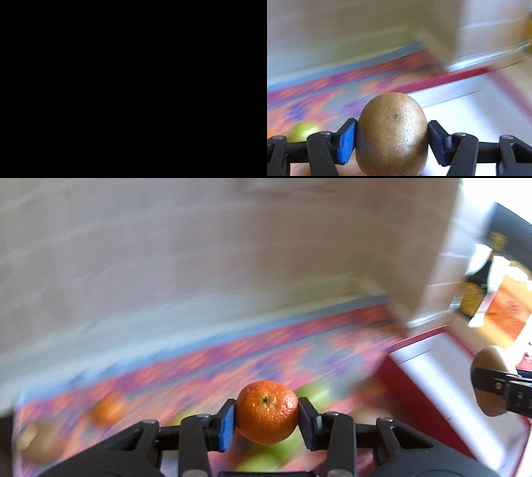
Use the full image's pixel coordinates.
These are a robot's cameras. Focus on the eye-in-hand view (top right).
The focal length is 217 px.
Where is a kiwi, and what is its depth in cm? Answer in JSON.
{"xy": [392, 137], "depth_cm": 11.7}
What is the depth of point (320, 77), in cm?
46.2
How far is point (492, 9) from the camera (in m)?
0.417
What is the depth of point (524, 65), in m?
0.529
